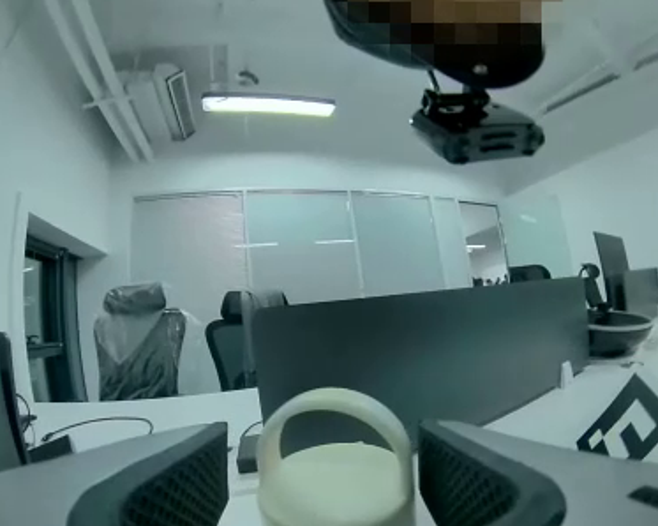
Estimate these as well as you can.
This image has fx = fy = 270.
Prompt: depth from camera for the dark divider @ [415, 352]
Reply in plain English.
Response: Judging by eye, the dark divider @ [415, 352] is 0.35 m from the camera.

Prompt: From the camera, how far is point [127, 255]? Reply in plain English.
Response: In camera coordinates, point [127, 255] has a depth of 2.23 m.

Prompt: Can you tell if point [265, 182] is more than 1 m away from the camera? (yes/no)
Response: yes

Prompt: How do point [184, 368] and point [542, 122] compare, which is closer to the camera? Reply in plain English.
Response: For point [184, 368] versus point [542, 122], closer to the camera is point [184, 368].

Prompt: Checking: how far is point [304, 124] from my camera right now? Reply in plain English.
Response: The depth of point [304, 124] is 3.06 m.

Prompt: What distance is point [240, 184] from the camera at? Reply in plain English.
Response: From the lens, point [240, 184] is about 2.72 m away.

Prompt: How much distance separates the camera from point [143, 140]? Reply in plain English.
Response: Point [143, 140] has a depth from the camera of 2.19 m.

